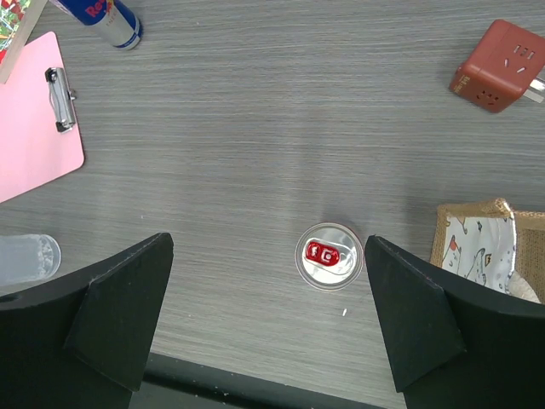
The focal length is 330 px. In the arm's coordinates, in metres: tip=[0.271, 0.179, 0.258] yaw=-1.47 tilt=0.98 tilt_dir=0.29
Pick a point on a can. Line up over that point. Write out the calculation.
Can: at (329, 249)
Where the gripper would land: (309, 239)
Offset right in the picture ~ 0.015 m
Offset up in the picture ~ -0.007 m
Picture right, in the arm's axes = (cos(yaw), sin(yaw)) = (cos(-1.47), sin(-1.47)) = (0.101, -0.995)
Picture up, in the arm's axes = (-sin(yaw), cos(yaw)) = (0.995, 0.101)
Move = offset right * picture right + offset up * picture up = 0.015 * (0.101, -0.995) + (-0.007) * (0.995, 0.101) = (-0.005, -0.016) m
New position = tip + move = (0.271, 0.179) + (-0.005, -0.016) = (0.266, 0.163) m
Length of the move = sqrt((-0.005)**2 + (-0.016)**2) = 0.017 m
Lined up before the move (within 0.02 m)? 0.017 < 0.02, so yes
